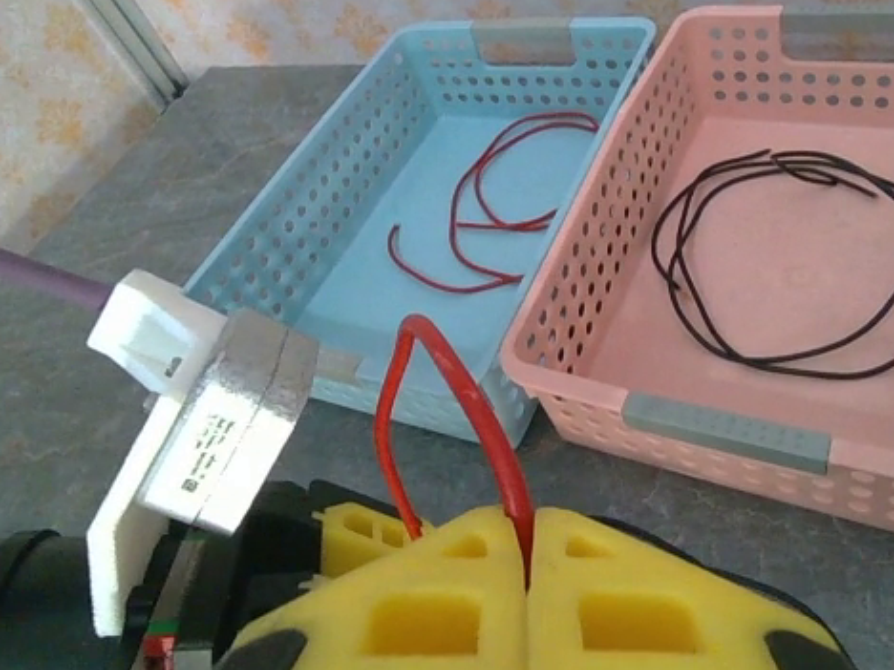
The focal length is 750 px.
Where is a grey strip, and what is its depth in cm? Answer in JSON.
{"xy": [730, 434], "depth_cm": 28.2}
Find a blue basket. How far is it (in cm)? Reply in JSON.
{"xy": [302, 258], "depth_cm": 50.3}
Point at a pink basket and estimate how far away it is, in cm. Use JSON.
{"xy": [736, 102], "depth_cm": 51.2}
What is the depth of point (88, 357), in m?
0.543
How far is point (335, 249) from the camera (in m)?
0.529
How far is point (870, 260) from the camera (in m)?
0.414
